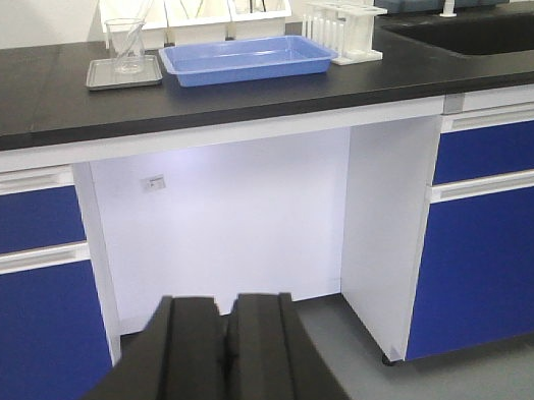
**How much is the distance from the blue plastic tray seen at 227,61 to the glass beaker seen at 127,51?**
Straight line: 22.3 centimetres.

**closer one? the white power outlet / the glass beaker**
It's the glass beaker.

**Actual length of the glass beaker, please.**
I make the glass beaker about 10.7 centimetres.

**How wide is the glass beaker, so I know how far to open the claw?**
6.3 centimetres

